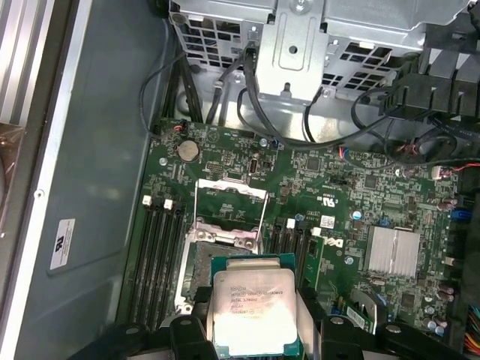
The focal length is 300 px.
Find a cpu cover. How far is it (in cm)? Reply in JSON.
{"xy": [229, 185], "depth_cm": 29.2}
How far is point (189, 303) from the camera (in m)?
0.28
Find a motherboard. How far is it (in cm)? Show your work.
Position in the image: (345, 188)
Opposite edges: (135, 219), (445, 270)
Apparent size = √((445 − 135)² + (270 − 219)²) = 314 px
Actual size ≈ 30.4 cm
Depth = focal length × actual size ÷ apparent size = 300 × 30.4 ÷ 314 = 29.0 cm
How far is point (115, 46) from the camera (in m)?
0.20
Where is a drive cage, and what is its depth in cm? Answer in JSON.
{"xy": [300, 45], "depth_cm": 21.7}
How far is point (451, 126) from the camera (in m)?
0.22
